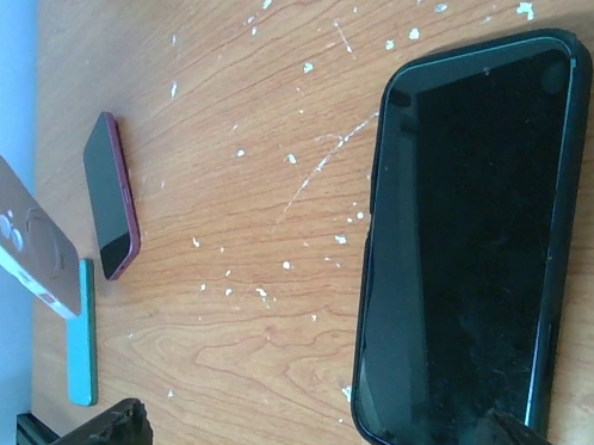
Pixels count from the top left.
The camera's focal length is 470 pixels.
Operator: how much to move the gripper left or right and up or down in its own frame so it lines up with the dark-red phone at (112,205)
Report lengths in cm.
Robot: Left: 17.8 centimetres; down: 7.3 centimetres.
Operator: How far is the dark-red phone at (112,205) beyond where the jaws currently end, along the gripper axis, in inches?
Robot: 12.4 inches.
